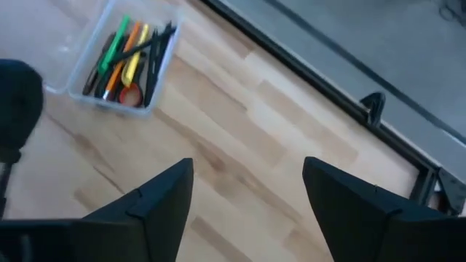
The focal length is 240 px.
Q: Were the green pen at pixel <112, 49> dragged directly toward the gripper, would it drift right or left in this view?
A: right
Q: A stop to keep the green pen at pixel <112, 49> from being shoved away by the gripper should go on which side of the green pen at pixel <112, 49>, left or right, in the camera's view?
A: left
